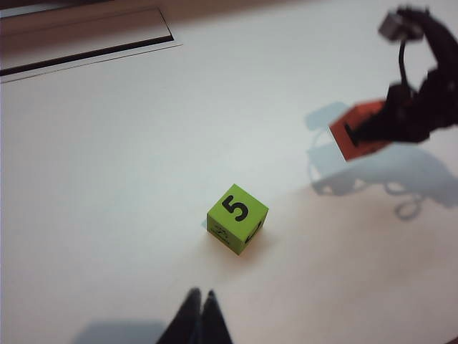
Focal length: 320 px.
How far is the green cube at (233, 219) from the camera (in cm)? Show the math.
Actual size: about 6.6 cm
Edges: (219, 239), (252, 196)
Size in the image = sqrt((252 - 219)^2 + (239 - 196)^2) = 54 px
Distance = focal length * actual size / size in the image = 320 * 6.6 / 54 = 39.1 cm
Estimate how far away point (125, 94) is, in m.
0.507
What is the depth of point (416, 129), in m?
0.288
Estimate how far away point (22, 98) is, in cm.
48.9
